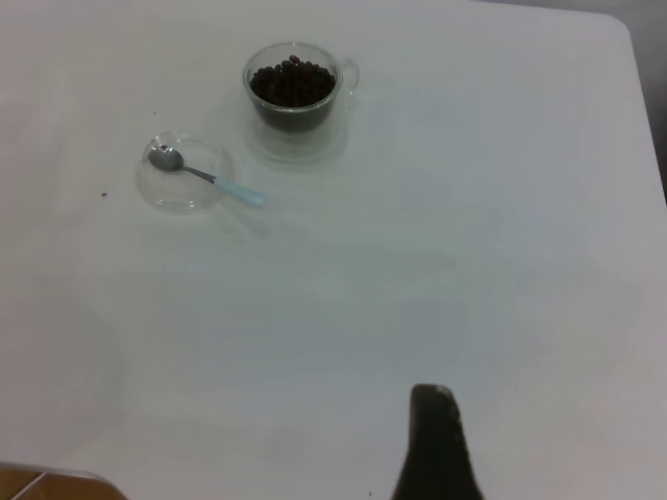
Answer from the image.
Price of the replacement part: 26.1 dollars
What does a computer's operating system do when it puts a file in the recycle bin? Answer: It sets the file aside so that it can still be restored until the bin is emptied.
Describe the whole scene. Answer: A mostly empty white tabletop is seen from above, with a clear cup of dark brown beans near the top. To its lower left, a spoon rests on a small clear dish, and a few dark specks lie on the table nearby. A blurry black gripper part pokes in from the bottom edge.
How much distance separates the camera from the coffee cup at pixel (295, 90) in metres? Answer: 0.563
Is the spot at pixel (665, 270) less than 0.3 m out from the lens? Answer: No.
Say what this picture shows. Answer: A clear glass cup of dark beans and a spoon on a small clear dish sit on a white table.
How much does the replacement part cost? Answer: 26.1 dollars
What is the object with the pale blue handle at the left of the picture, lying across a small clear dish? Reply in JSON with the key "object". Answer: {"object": "spoon"}
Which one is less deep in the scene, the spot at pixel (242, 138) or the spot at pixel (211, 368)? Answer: spot at pixel (211, 368)
